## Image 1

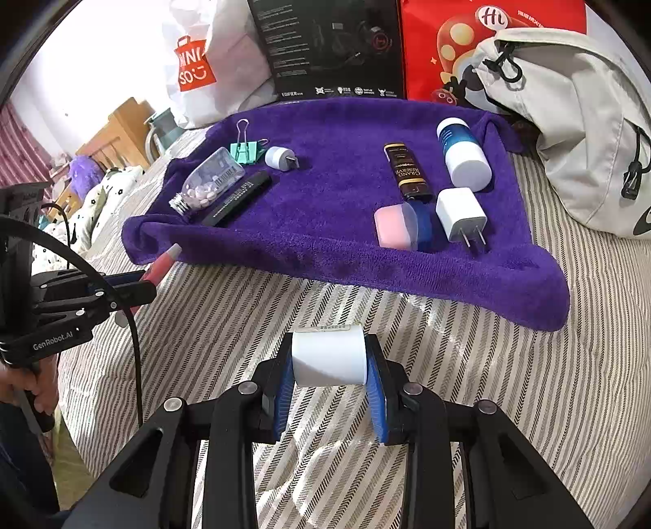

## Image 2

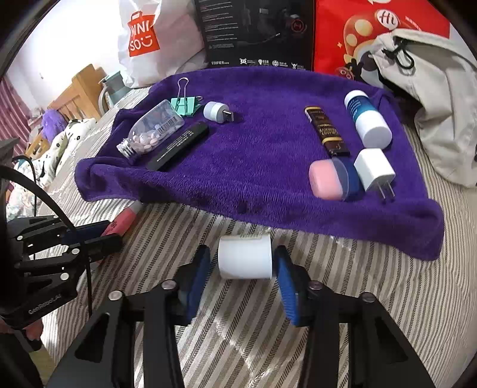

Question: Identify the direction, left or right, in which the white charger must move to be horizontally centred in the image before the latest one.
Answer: left

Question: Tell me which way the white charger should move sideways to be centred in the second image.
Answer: left

